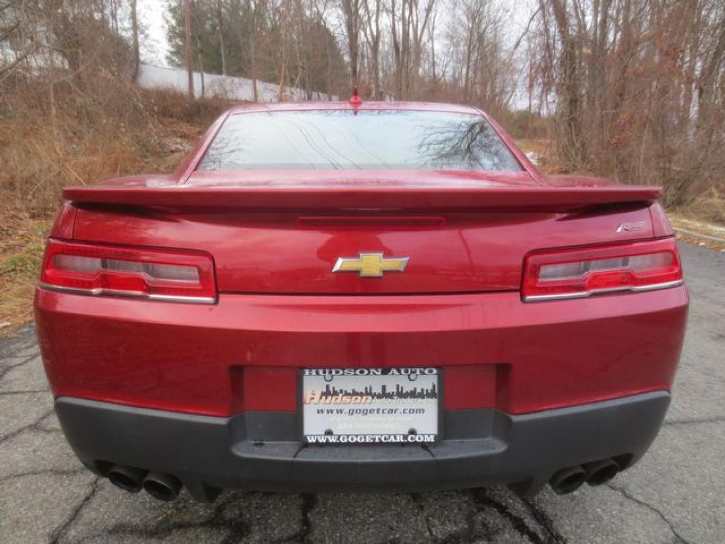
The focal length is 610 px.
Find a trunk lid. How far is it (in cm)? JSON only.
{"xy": [364, 223], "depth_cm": 154.5}
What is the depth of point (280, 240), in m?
1.54
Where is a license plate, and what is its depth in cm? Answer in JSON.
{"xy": [370, 405], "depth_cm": 158.1}
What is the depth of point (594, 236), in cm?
159.3
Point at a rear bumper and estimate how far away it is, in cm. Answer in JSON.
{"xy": [360, 465], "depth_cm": 156.1}
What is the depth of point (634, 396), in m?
1.63
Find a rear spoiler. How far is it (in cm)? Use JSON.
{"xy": [363, 198], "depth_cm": 150.9}
